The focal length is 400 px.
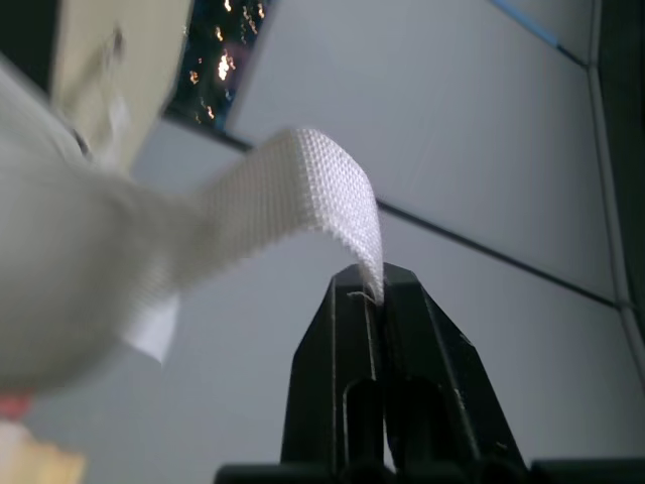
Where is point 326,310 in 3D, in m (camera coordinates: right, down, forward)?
(0.000, 0.012, 0.074)

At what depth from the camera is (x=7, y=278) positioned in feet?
0.433

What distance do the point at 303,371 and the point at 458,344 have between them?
0.027m

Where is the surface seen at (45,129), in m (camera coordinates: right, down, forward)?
(-0.177, -0.075, 0.247)

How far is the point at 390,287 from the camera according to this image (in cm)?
7.7

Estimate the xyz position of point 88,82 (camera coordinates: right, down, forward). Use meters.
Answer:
(-0.274, -0.192, 0.450)

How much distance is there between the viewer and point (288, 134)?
0.268ft

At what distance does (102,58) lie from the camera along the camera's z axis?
0.464 metres

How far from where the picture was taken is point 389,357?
6.7 cm

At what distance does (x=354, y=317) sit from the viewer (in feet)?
0.236

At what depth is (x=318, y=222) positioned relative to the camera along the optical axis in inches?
2.85

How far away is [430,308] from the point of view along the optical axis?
7.3cm

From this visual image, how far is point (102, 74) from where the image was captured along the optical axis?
48.3cm
